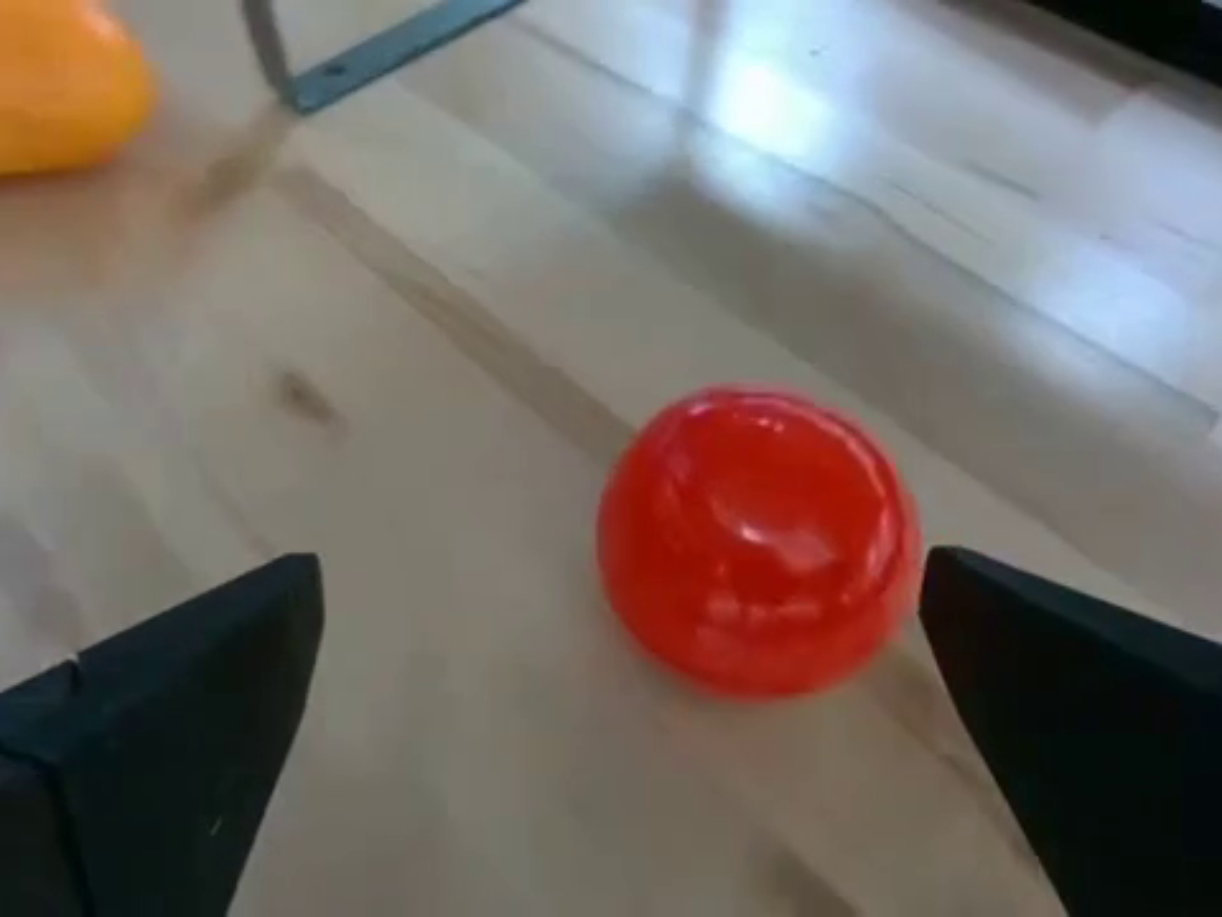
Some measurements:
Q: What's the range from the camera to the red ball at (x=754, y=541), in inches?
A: 5.1 inches
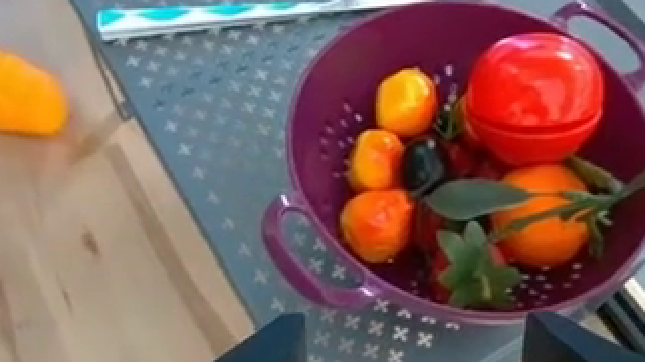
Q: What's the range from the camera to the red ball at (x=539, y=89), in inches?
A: 9.9 inches
